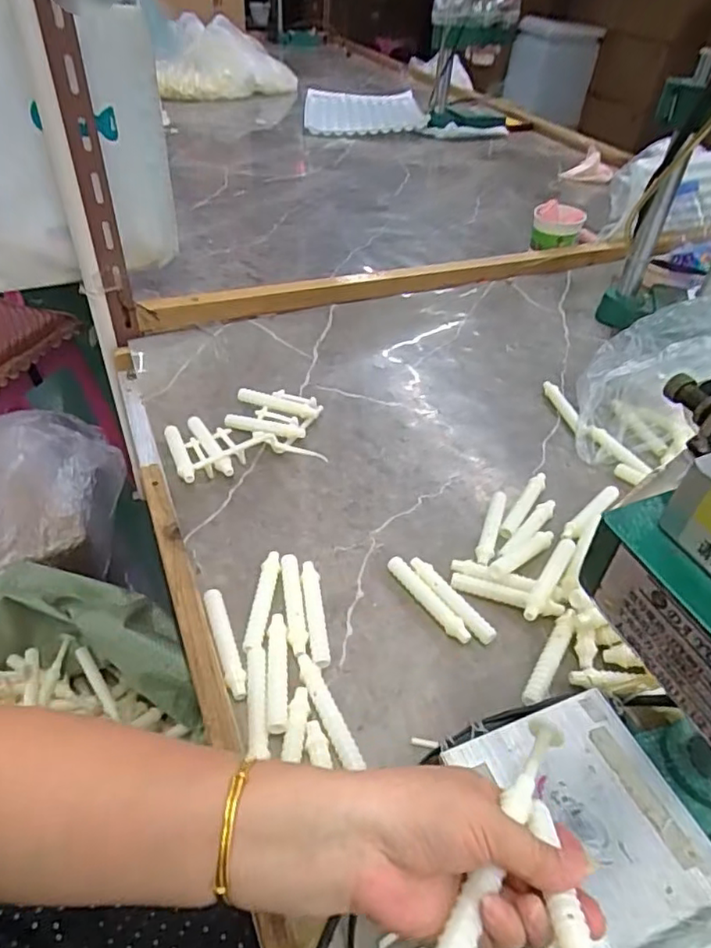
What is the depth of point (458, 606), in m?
0.48
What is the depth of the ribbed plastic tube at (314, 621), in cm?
47.9
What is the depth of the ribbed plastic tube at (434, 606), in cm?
49.2
